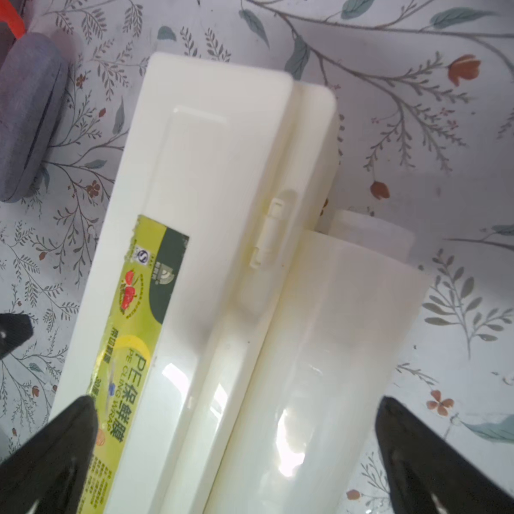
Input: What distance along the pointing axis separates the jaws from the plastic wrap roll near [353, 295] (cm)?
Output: 4.3 centimetres
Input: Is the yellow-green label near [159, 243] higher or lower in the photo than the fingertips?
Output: Higher
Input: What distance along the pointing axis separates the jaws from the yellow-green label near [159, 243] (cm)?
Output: 5.7 centimetres
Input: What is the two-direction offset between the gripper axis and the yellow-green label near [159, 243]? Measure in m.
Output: Left: 0.037 metres, then up: 0.032 metres
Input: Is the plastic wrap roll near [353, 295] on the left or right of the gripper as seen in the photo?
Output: Right
